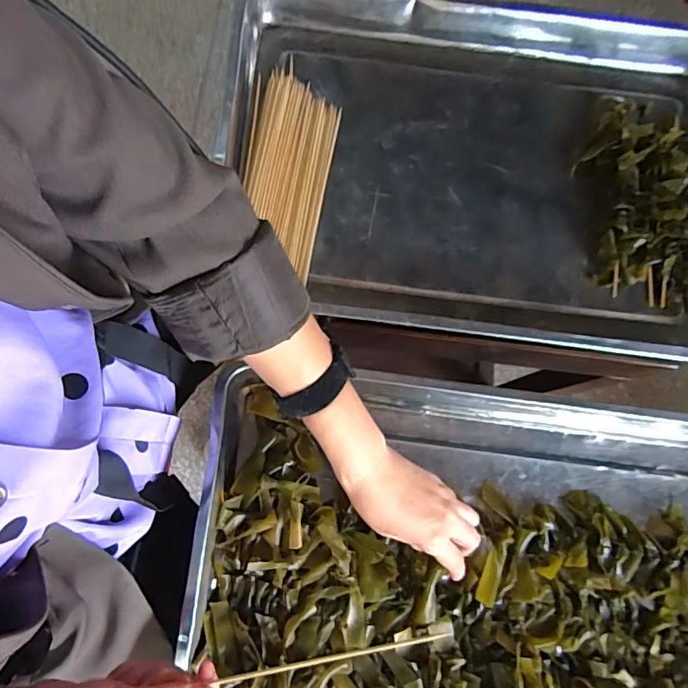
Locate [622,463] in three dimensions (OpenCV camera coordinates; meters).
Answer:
(0.285, 0.130, 0.536)

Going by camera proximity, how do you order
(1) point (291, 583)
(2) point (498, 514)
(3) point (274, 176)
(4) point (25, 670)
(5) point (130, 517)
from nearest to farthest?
(4) point (25, 670) < (5) point (130, 517) < (1) point (291, 583) < (2) point (498, 514) < (3) point (274, 176)

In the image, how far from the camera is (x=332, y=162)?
0.585m

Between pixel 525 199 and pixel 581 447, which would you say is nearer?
pixel 581 447

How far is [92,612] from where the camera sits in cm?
37.8

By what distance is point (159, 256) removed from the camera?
11.32 inches

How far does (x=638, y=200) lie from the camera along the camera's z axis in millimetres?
593

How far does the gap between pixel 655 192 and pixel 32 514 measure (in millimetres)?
663

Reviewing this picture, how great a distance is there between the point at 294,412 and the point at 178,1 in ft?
4.539

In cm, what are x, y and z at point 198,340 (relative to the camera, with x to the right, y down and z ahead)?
(-10.3, -0.1, 32.6)

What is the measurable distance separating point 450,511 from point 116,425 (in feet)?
0.918

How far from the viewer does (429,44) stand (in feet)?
2.107

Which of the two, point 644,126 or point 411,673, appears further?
point 644,126

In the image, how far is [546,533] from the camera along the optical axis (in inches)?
19.63

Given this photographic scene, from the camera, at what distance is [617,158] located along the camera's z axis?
1.981 ft

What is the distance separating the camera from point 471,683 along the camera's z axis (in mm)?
447

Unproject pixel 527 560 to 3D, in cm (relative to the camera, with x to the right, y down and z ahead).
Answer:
(18.2, 22.4, 49.7)

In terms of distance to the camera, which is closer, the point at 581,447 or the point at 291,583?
the point at 291,583

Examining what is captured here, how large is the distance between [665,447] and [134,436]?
533 mm

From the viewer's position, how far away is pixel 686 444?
1.774 ft

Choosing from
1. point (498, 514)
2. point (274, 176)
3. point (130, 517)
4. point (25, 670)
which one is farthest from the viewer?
point (274, 176)

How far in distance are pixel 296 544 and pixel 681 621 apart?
1.281ft

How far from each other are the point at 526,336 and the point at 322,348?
0.832ft
